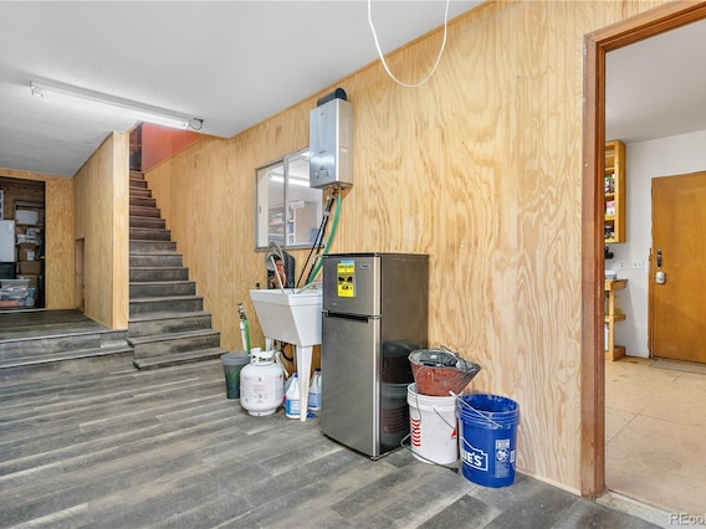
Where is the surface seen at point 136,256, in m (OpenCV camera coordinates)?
(-3.07, -0.11, 5.73)

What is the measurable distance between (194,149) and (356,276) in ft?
13.8

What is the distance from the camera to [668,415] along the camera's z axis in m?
3.06

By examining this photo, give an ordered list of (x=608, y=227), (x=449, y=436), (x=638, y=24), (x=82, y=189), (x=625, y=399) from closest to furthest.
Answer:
(x=638, y=24) < (x=449, y=436) < (x=625, y=399) < (x=608, y=227) < (x=82, y=189)

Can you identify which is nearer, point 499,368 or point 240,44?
point 499,368

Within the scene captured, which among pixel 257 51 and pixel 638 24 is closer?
pixel 638 24

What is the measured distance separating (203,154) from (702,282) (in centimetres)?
623

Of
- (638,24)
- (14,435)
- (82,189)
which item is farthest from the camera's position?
(82,189)

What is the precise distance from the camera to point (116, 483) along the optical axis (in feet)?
6.84

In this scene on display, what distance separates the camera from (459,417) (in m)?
2.22

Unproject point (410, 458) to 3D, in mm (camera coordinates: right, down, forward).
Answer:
(337, 1135, 2370)

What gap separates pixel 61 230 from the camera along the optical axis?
6.99 metres

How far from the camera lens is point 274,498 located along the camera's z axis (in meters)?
1.95

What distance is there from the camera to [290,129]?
12.9ft

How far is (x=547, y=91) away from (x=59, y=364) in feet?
15.4

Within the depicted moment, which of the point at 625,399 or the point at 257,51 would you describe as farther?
the point at 625,399

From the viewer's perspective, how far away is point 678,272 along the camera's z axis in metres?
4.75

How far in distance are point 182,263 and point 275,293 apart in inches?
143

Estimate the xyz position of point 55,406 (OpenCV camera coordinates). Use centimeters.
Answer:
(-235, 112, 320)

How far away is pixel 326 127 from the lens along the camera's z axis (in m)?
3.19

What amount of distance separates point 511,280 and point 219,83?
2787 mm

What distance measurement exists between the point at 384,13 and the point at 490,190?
1244 mm

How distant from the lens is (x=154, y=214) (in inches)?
271
